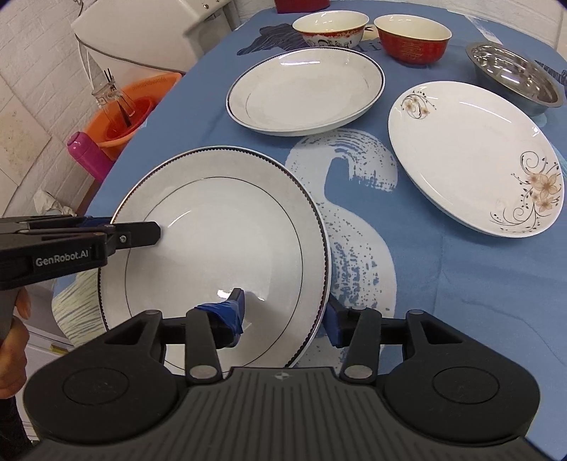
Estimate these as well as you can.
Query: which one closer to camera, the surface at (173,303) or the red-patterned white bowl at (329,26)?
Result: Should be the surface at (173,303).
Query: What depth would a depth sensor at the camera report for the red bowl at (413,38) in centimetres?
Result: Its depth is about 22.5 cm.
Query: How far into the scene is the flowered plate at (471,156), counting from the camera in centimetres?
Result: About 19.3 cm.
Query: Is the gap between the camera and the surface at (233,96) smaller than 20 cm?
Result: no
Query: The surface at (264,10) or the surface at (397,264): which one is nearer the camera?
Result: It looks like the surface at (397,264) is nearer.
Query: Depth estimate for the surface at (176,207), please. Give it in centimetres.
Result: 18.0 cm or so.
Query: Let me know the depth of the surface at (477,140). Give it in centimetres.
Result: Roughly 19.6 cm.
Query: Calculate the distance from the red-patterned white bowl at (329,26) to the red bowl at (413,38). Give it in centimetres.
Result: About 16.2 cm apart.
